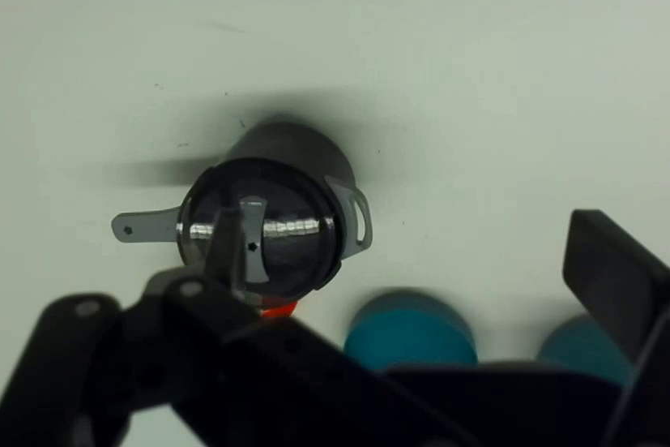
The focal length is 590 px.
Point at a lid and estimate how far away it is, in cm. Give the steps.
Position in the image: (288, 208)
Edges: (192, 188), (334, 268)
Size in pixels = √((334 − 192)² + (268 − 188)²) = 163 px
Actual size ≈ 11.4 cm
Distance from the camera = focal length × actual size ÷ size in pixels = 590 × 11.4 ÷ 163 = 41.3 cm
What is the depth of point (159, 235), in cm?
45.5
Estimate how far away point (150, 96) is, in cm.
49.1
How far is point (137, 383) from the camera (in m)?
0.114
